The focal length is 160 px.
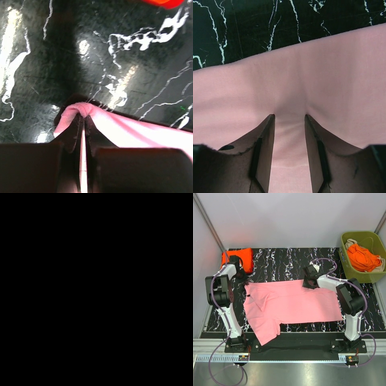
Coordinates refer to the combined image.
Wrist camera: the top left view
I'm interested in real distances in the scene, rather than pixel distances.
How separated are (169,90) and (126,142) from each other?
7.4 centimetres

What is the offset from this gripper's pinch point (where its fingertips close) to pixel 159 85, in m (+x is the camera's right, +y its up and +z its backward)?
(0.073, 0.032, -0.009)

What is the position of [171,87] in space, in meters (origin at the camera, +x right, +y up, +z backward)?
(0.076, 0.009, -0.164)

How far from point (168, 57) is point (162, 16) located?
0.036m

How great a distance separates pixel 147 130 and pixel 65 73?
118 mm

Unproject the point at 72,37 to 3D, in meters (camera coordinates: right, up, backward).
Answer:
(-0.018, 0.042, -0.113)

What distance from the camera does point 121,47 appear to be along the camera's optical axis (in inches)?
4.97

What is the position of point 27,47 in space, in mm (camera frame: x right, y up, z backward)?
(-49, 35, -108)

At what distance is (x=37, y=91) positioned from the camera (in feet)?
0.419

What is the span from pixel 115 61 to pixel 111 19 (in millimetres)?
33

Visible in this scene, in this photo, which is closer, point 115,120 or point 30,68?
point 30,68

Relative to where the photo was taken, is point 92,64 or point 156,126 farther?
point 156,126

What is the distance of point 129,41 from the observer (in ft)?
0.411

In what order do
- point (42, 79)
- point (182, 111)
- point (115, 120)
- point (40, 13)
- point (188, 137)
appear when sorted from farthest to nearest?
1. point (188, 137)
2. point (182, 111)
3. point (115, 120)
4. point (42, 79)
5. point (40, 13)

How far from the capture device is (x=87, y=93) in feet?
0.465

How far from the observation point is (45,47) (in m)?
0.111

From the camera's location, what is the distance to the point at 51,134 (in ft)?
0.513

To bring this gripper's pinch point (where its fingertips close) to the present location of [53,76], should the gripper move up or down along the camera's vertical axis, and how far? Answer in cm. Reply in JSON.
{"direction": "up", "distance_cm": 3.7}

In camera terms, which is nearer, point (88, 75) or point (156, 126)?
point (88, 75)

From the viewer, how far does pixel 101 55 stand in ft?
0.413

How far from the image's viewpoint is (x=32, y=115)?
0.455 ft

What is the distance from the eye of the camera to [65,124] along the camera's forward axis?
5.72 inches

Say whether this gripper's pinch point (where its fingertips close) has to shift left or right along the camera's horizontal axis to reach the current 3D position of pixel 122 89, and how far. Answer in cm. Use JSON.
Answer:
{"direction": "right", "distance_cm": 3.6}

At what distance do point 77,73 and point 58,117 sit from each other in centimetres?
4.8

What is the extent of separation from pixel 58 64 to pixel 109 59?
0.135 ft

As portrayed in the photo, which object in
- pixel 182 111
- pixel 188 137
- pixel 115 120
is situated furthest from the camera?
pixel 188 137

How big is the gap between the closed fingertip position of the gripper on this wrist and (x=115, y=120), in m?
0.034
